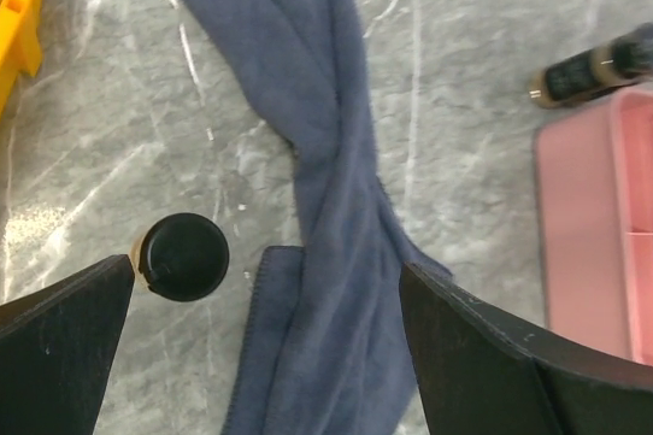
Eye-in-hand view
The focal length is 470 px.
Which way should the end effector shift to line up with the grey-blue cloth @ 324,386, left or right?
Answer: Right.
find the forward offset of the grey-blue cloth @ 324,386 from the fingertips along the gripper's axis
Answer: 1.4 inches.
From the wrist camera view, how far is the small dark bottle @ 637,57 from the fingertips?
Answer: 14.8 inches.
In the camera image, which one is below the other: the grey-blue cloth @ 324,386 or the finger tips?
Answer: The grey-blue cloth @ 324,386.
